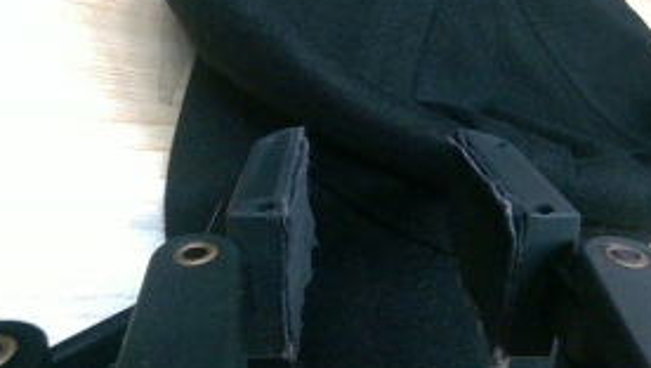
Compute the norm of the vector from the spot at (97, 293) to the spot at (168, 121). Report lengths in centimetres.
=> 6.4 cm
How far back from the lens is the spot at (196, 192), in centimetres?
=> 16.2 cm
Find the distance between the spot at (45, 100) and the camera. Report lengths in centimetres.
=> 17.0 cm
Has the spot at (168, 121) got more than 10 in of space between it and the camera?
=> no
